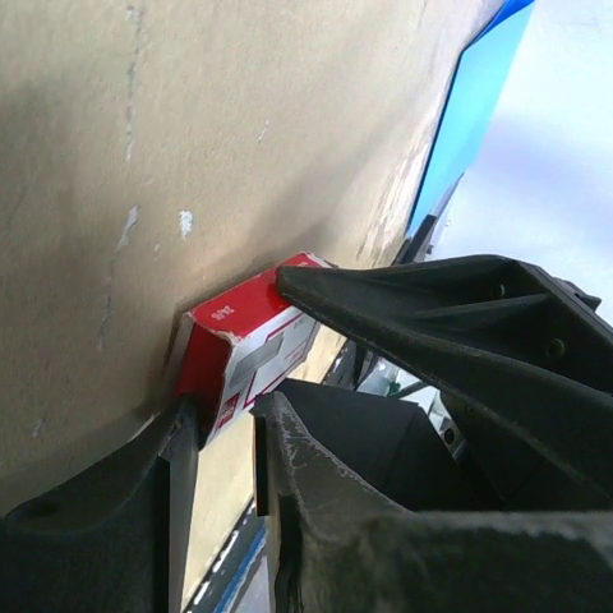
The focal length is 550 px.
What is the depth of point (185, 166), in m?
0.115
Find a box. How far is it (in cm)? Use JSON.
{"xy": [244, 335], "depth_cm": 14.0}
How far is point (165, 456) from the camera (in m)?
0.096
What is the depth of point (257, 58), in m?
0.125
